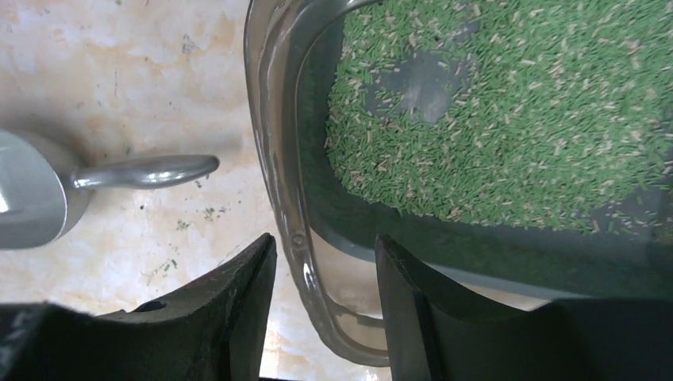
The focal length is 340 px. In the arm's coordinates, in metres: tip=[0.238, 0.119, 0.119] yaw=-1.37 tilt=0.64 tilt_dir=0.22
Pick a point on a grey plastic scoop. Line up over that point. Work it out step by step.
Grey plastic scoop: at (36, 178)
Going straight down, the gripper lands at: (331, 191)
Gap right in the image ~ -0.216 m
Gap up in the image ~ 0.006 m
Image right, in the arm's axes = (cos(yaw), sin(yaw)) = (cos(-1.37), sin(-1.37)) = (0.199, -0.980)
Image up, in the arm's axes = (-sin(yaw), cos(yaw)) = (0.980, 0.199)
Move = gap right * image right + gap up * image up = -0.216 * (0.199, -0.980) + 0.006 * (0.980, 0.199) = (-0.037, 0.213) m
Target = tip + move = (0.238, 0.119) + (-0.037, 0.213) = (0.201, 0.332) m
Distance to move = sqrt((-0.037)**2 + 0.213**2) = 0.216 m
Lined up before the move (within 0.02 m)? 0.216 >= 0.02, so no
